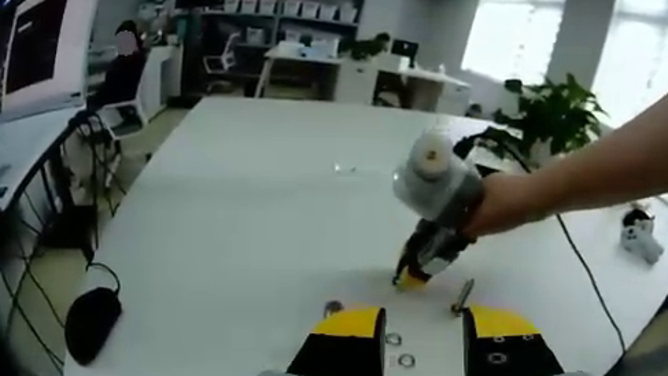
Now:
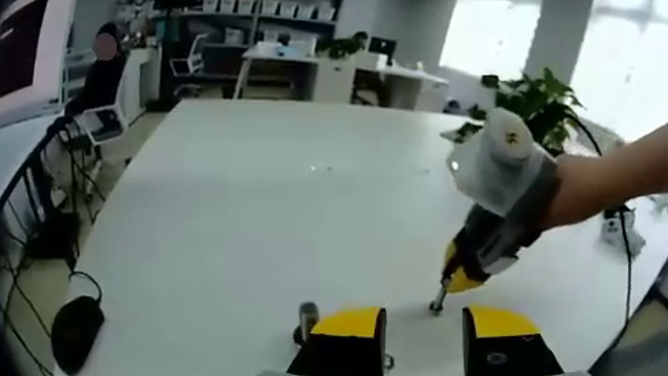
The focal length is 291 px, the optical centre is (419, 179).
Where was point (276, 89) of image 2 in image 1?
[298, 89]
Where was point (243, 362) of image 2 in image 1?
[257, 357]
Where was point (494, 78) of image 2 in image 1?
[517, 83]
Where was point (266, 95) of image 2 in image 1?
[288, 94]
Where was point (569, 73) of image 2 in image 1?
[591, 78]
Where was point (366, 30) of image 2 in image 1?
[389, 32]
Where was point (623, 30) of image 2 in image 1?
[644, 35]
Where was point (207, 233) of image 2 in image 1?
[227, 229]
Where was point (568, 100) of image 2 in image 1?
[590, 106]
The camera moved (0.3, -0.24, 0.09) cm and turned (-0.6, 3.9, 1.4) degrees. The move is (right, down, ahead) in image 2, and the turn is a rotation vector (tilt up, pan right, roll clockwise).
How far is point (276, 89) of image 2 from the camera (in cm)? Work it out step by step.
In image 1: (298, 89)
Lens distortion: too large to triangulate
Depth ≈ 360.2 cm
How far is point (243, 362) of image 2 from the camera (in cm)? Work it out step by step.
In image 1: (257, 357)
Lens distortion: too large to triangulate
Depth ≈ 20.5 cm
